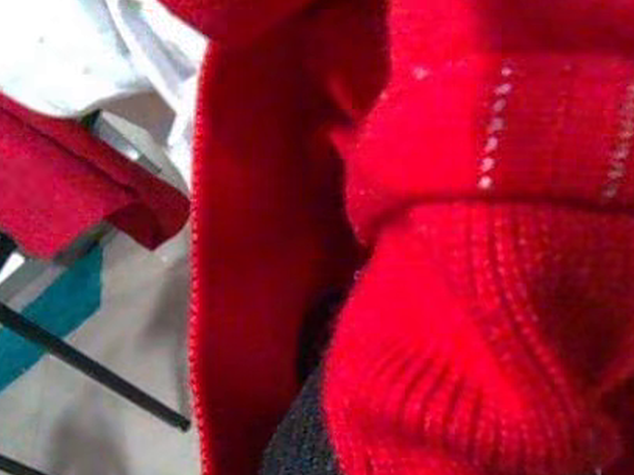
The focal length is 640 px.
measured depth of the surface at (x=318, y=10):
70 mm
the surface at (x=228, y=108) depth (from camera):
73 mm
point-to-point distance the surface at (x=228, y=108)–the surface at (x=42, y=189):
495 mm
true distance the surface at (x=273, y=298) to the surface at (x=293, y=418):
16 mm
